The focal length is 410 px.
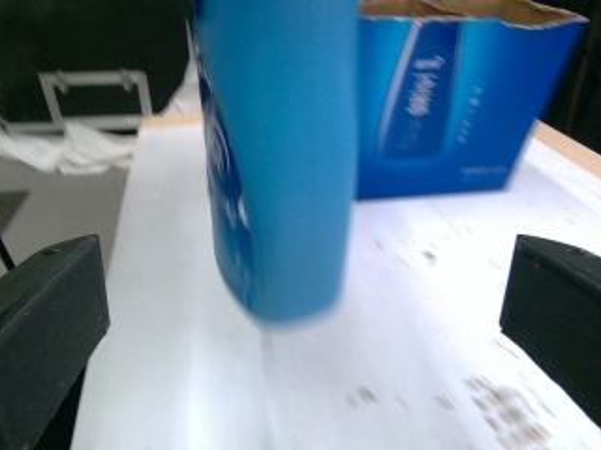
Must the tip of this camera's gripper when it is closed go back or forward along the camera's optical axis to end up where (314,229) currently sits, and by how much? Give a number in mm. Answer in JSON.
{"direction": "forward", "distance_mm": 19}

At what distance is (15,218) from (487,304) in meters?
1.633

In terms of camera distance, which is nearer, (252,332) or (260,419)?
(260,419)

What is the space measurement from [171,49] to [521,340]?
1.832 meters

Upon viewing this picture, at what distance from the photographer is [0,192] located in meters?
1.546

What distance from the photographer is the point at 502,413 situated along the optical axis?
23.7cm

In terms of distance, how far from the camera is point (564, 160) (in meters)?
0.501

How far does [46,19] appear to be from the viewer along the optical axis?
1.502m

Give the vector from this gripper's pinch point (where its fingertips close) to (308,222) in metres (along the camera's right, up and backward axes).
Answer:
(0.003, 0.007, -0.016)

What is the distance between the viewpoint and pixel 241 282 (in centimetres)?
14.6

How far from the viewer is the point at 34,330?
62 millimetres

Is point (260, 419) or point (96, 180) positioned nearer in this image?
point (260, 419)

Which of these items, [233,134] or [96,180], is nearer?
[233,134]

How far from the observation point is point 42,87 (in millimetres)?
1644

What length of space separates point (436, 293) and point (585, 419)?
4.23 inches

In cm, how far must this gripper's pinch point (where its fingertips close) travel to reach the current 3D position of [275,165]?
2.4

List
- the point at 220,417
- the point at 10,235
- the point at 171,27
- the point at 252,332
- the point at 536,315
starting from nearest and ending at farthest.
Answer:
1. the point at 536,315
2. the point at 220,417
3. the point at 252,332
4. the point at 10,235
5. the point at 171,27

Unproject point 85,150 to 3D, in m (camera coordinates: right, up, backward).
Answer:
(-0.946, 0.327, -1.718)

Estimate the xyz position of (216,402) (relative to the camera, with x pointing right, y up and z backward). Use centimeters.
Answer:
(-4.8, -10.1, -22.8)

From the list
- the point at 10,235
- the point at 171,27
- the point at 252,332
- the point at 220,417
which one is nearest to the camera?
the point at 220,417

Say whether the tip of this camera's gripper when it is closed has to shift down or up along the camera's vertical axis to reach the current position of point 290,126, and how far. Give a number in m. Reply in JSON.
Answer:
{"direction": "up", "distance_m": 0.033}

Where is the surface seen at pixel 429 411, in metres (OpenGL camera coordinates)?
(0.071, -0.104, -0.234)

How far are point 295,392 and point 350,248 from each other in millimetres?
142

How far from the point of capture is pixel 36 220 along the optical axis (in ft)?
4.648

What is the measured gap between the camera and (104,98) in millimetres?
1716

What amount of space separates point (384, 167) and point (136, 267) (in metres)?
0.234

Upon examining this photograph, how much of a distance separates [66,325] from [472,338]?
264 mm
